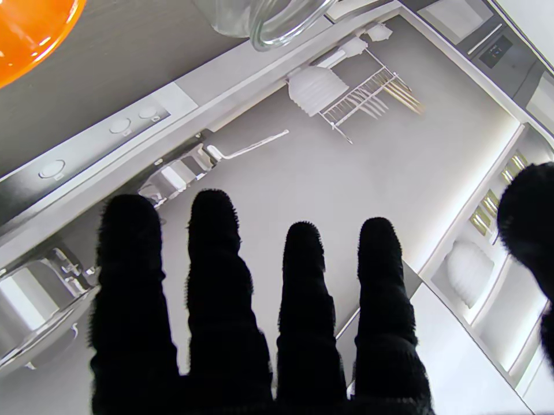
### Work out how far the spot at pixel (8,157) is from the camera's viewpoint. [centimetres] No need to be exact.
38cm

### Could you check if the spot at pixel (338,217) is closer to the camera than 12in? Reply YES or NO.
NO

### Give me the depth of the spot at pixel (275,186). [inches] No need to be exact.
19in

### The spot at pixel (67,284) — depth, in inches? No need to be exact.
15in

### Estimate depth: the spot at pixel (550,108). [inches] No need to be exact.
32in

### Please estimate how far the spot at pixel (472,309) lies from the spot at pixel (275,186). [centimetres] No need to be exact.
38cm

